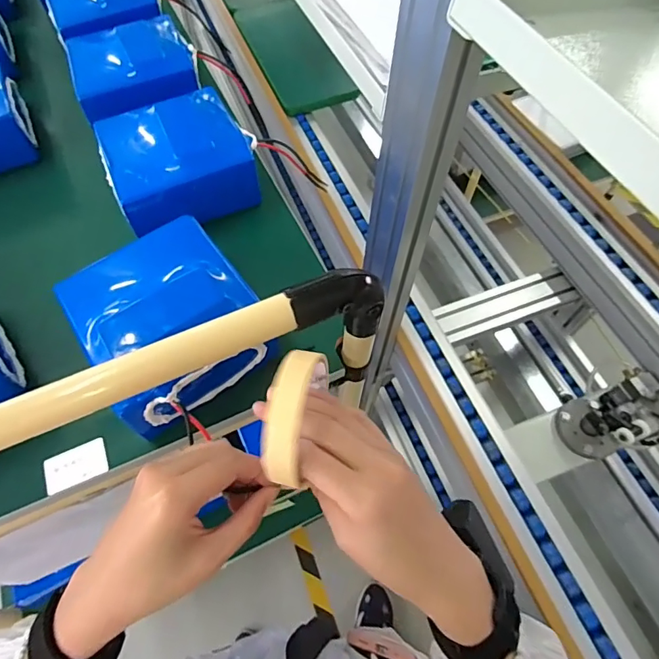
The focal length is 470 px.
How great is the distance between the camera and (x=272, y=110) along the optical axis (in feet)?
3.670

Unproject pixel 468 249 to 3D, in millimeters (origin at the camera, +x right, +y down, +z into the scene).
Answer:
(425, -250, 1477)

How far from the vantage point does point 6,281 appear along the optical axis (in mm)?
479

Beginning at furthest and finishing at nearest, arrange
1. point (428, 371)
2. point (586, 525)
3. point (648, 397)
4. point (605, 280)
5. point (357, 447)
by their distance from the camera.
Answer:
1. point (586, 525)
2. point (605, 280)
3. point (648, 397)
4. point (428, 371)
5. point (357, 447)

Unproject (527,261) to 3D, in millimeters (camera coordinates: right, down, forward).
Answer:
(607, -214, 1489)

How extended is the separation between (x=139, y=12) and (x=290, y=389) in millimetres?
657

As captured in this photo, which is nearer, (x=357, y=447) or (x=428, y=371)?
(x=357, y=447)

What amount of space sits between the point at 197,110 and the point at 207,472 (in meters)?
0.396

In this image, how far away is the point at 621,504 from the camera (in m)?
1.220

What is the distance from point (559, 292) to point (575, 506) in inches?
21.81

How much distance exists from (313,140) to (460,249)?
1.981 feet

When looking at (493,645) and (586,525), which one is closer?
(493,645)

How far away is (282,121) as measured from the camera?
1110 mm

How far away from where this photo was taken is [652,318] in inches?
37.27

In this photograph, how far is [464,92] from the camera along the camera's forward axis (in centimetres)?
41.3

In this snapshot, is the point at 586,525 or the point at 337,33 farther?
the point at 586,525

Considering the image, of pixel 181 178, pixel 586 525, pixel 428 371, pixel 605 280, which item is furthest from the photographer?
pixel 586 525

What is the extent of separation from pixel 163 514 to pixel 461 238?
137.5 cm

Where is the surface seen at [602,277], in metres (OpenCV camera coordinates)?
(0.574, -0.114, 1.037)

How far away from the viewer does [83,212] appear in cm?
54.3

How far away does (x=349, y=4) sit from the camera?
59.1 centimetres

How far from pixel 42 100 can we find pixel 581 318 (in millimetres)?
1265

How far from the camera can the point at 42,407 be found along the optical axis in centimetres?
29.2
